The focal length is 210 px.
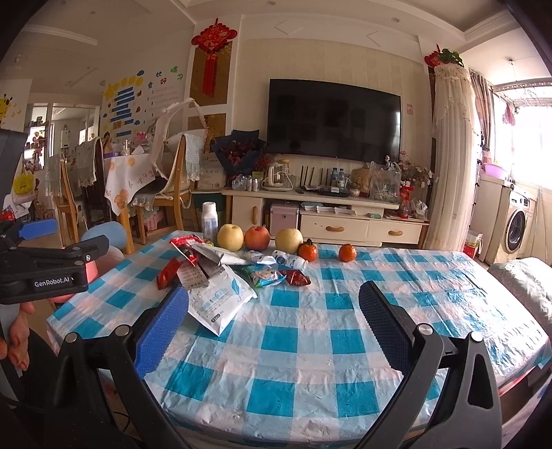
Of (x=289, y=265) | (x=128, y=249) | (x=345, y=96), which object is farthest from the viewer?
(x=345, y=96)

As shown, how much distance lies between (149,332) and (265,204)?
5.382 feet

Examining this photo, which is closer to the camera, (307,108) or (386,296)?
(386,296)

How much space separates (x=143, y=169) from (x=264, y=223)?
3.553 feet

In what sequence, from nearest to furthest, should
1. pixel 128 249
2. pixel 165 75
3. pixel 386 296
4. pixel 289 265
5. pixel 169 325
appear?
pixel 169 325 < pixel 386 296 < pixel 289 265 < pixel 128 249 < pixel 165 75

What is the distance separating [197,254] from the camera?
1.538 ft

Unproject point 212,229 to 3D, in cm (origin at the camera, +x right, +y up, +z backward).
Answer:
(-17.9, -1.0, -60.5)

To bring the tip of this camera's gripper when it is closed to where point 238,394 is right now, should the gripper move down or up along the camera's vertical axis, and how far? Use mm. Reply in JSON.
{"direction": "down", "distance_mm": 176}

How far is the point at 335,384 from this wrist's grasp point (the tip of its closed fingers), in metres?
0.21

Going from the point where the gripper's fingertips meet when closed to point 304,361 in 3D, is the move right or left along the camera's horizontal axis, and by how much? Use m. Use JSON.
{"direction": "right", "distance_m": 0.045}

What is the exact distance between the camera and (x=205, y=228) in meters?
0.60

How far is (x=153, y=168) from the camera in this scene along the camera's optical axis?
4.672ft

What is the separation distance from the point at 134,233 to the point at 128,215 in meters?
0.23

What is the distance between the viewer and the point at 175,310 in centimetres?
9.2

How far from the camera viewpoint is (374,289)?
94 millimetres

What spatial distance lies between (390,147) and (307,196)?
92.5cm

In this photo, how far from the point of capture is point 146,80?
170.2 cm

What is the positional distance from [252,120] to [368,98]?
3.546 feet

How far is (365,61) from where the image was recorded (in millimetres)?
1422

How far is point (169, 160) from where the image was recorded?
63.41 inches

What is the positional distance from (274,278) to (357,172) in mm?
1611

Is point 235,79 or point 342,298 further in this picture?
point 235,79

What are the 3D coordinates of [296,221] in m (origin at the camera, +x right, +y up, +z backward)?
(0.183, 0.029, -1.608)

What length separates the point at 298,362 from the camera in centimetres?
25.8

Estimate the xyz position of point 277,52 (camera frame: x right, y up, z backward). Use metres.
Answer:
(0.040, 1.636, -1.507)

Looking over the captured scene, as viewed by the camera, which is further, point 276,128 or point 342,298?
point 276,128

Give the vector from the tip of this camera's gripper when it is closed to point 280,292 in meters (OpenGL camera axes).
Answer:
(0.015, -0.103, -0.301)
